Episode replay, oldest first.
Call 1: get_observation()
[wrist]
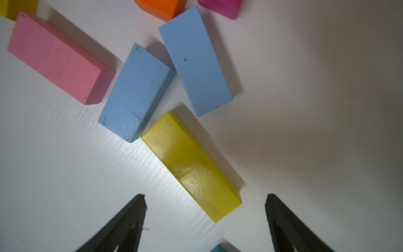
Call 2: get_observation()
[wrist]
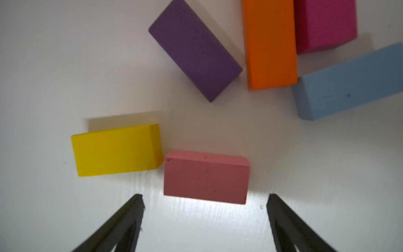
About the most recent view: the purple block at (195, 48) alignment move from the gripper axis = 0.006 metres left and 0.088 metres up
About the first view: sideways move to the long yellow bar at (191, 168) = 0.009 metres left
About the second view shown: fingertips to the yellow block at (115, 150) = 0.071 metres
